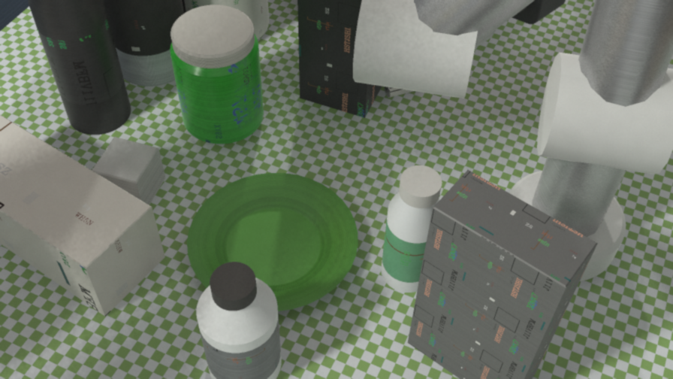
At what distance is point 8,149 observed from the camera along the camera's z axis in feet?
2.09

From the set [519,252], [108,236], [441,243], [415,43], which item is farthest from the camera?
[108,236]

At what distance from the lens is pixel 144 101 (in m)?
0.77

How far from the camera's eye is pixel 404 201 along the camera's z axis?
566mm

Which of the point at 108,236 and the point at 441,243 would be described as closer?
the point at 441,243

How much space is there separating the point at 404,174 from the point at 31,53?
0.46 m

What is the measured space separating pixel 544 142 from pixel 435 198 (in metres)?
0.09

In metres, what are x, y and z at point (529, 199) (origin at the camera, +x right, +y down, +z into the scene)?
(0.164, 0.009, 0.659)

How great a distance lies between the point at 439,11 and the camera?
0.53 metres

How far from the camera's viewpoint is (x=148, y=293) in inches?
24.92

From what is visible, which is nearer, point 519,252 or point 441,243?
point 519,252

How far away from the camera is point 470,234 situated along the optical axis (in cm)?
46.9

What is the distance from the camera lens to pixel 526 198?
2.164 ft

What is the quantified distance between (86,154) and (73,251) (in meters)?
0.18

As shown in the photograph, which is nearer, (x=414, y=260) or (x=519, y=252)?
(x=519, y=252)

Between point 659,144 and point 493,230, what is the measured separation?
0.15m

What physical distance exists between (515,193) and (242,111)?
25.3 centimetres

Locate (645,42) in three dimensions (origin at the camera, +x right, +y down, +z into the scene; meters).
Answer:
(0.197, -0.093, 0.495)

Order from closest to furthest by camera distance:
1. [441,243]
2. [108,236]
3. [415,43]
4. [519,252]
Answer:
[519,252] → [441,243] → [415,43] → [108,236]

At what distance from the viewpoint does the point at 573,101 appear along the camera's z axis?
528 millimetres

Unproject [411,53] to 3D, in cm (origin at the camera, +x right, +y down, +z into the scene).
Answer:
(5.2, -9.4, 53.9)

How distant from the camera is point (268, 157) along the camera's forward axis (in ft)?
2.39

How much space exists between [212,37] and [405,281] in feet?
0.87
